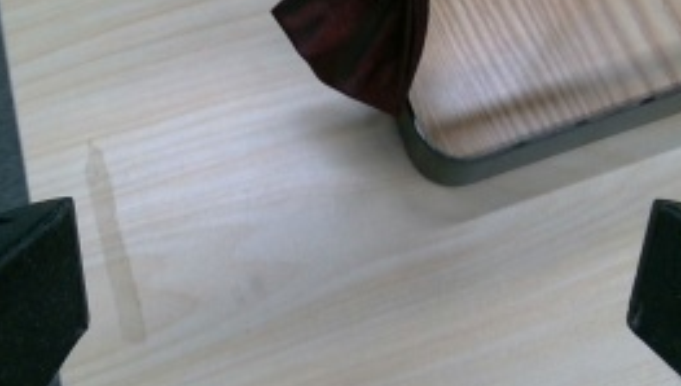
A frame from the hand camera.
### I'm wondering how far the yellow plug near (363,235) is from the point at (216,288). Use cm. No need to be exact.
The camera can't see the yellow plug from here.

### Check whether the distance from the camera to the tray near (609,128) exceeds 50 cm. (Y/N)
N

